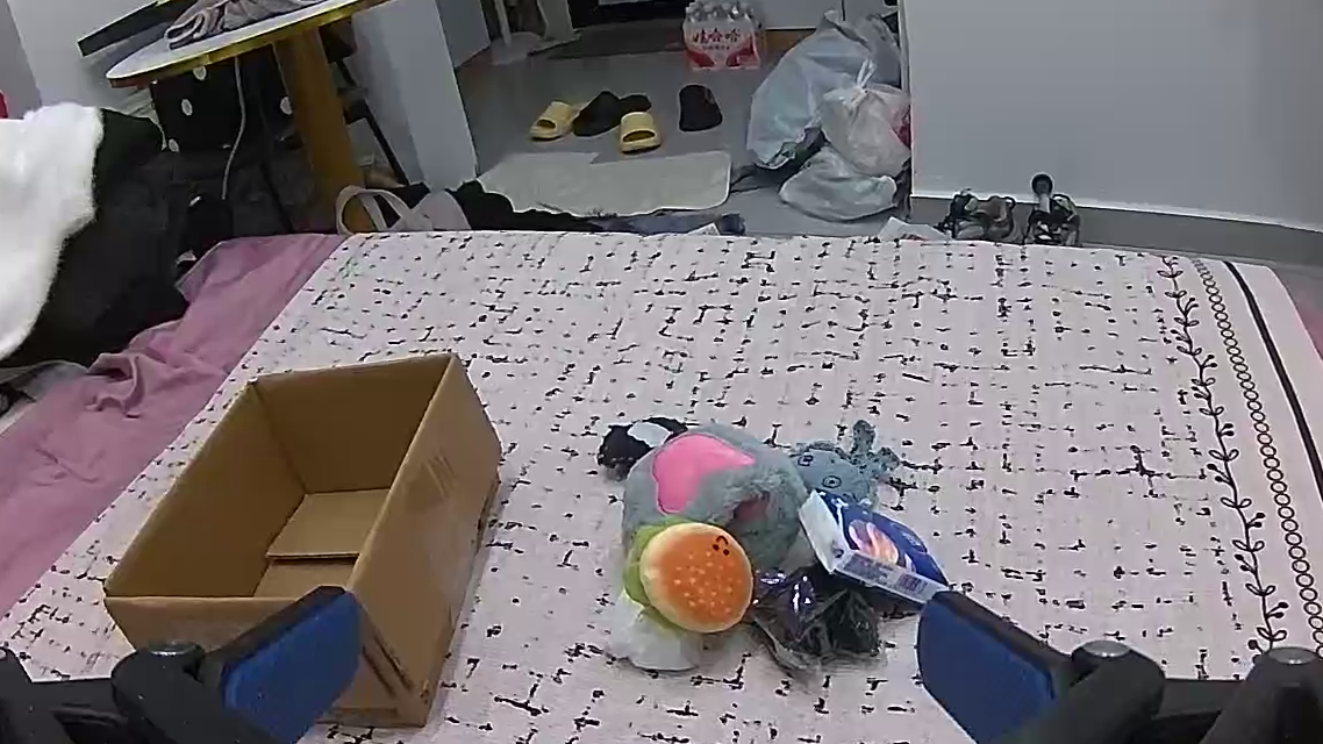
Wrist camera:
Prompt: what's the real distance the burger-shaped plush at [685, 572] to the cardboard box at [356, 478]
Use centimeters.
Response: approximately 27.3cm

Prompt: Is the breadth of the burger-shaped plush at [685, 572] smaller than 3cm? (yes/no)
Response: no

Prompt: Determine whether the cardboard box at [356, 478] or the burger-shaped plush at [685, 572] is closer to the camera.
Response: the burger-shaped plush

